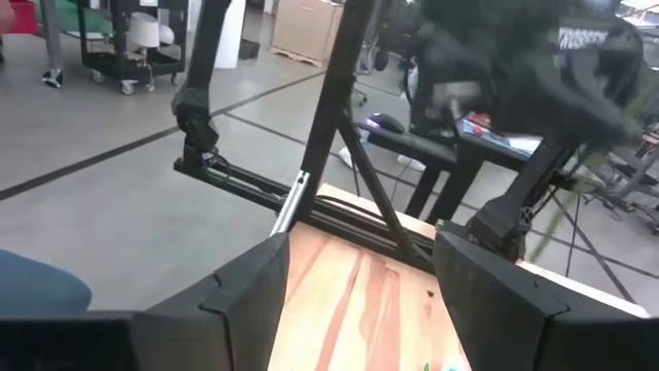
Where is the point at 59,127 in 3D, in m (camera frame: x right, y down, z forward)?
(-1.835, -0.406, 2.239)

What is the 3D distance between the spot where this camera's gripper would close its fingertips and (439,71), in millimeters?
157

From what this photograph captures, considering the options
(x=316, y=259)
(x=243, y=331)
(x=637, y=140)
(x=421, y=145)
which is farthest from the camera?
(x=421, y=145)

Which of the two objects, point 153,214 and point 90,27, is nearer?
point 153,214

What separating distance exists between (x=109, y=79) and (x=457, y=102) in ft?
12.308

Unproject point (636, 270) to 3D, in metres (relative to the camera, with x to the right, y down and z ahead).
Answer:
(2.543, 0.690, 2.748)

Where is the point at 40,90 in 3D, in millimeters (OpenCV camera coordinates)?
(-2286, -766, 2612)

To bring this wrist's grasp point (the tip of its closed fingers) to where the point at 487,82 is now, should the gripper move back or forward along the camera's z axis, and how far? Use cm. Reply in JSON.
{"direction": "forward", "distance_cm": 12.0}

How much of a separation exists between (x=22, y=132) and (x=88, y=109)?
53.5cm

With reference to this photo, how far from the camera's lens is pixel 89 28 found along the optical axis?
290.3 centimetres

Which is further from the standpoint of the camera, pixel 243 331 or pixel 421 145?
pixel 421 145

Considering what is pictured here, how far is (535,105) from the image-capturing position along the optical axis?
222mm

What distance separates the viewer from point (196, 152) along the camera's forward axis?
668 millimetres

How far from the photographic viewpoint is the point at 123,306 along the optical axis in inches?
51.48

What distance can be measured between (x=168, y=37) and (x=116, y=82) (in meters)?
0.651

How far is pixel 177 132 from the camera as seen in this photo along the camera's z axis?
2654 millimetres

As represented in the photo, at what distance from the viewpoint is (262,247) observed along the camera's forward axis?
92mm

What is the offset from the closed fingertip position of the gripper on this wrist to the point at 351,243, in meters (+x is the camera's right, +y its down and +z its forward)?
(0.031, 0.090, 0.537)

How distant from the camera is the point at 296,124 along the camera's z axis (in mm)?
3425

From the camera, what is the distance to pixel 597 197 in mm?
4001

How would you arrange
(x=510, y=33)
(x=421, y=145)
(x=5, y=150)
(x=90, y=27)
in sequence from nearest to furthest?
(x=510, y=33), (x=421, y=145), (x=5, y=150), (x=90, y=27)

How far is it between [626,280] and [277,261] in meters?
3.455

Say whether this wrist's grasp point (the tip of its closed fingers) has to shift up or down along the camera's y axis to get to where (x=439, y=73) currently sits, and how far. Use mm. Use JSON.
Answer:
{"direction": "up", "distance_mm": 93}

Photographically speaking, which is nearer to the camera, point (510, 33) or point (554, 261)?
point (510, 33)

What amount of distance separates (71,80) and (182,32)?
1.119m

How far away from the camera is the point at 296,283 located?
52.1 centimetres

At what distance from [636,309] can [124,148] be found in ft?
8.592
